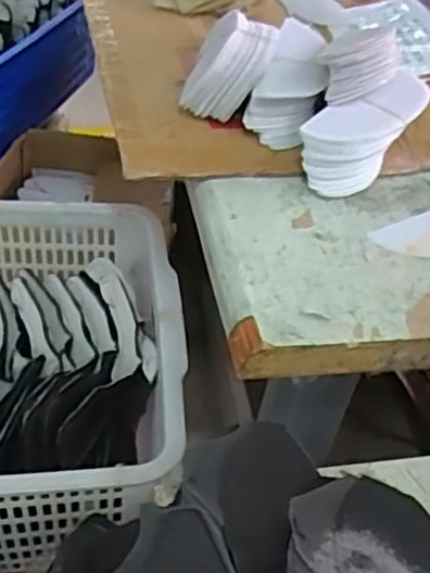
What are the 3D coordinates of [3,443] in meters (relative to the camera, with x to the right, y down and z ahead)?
(-0.209, 0.155, 0.704)

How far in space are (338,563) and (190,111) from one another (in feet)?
1.811

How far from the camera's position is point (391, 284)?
646 millimetres

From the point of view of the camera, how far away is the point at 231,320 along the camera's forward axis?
60.6cm

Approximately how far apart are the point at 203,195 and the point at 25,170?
0.876 metres

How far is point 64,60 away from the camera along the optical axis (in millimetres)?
1523

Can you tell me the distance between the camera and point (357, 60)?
0.770m

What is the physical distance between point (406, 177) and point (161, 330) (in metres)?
0.312

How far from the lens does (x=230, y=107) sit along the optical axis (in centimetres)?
79.8

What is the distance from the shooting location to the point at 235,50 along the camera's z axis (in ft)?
2.678

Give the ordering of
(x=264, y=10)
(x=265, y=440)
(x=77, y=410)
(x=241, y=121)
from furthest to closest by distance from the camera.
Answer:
1. (x=264, y=10)
2. (x=241, y=121)
3. (x=77, y=410)
4. (x=265, y=440)

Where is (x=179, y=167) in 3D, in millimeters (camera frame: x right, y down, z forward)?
(-36, -121, 731)

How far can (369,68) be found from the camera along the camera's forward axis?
30.58 inches

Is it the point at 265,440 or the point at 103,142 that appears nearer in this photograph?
the point at 265,440

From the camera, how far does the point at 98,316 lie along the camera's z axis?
2.794 feet

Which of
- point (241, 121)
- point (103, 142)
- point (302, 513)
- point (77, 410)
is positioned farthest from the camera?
point (103, 142)

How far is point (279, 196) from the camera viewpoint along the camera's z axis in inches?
28.63

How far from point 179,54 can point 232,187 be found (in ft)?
0.955

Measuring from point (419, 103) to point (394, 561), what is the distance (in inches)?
21.91

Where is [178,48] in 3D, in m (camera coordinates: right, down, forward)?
(-0.048, -0.311, 0.944)

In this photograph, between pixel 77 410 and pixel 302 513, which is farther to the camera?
pixel 77 410

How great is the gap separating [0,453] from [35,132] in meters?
0.940

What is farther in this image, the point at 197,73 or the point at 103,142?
the point at 103,142
